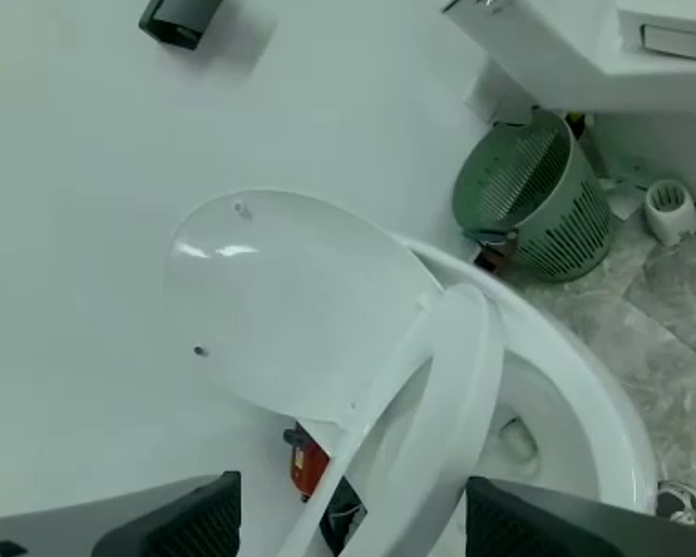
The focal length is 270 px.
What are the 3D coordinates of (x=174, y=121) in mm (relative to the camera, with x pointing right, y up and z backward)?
(-390, 380, -560)

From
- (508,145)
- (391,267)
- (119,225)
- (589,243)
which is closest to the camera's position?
(391,267)

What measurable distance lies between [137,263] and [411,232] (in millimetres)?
762

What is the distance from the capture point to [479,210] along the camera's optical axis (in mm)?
774

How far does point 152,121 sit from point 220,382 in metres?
0.61

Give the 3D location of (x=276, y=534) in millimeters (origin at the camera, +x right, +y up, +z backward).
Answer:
(-227, -777, -606)

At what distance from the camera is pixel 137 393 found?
803 millimetres

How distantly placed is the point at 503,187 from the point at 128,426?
142.1 centimetres

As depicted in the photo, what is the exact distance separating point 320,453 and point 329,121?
31.80 inches

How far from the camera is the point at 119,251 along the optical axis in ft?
2.07

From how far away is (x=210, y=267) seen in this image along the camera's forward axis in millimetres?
400

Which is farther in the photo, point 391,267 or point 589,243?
point 589,243

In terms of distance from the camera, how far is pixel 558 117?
0.49 metres

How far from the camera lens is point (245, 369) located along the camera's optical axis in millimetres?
447

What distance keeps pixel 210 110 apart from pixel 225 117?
38 millimetres

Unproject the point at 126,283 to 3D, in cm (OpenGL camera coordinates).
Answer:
(-62.3, 1.2, -66.7)

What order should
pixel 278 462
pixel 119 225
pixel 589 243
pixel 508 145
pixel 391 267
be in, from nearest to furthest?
pixel 391 267 < pixel 589 243 < pixel 119 225 < pixel 508 145 < pixel 278 462

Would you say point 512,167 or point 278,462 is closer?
point 512,167

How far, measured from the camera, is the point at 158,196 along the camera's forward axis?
612 mm

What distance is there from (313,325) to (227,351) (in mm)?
160

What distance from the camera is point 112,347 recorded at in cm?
72.0

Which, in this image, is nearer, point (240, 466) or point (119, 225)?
point (119, 225)

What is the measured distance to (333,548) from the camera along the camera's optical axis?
58.9cm
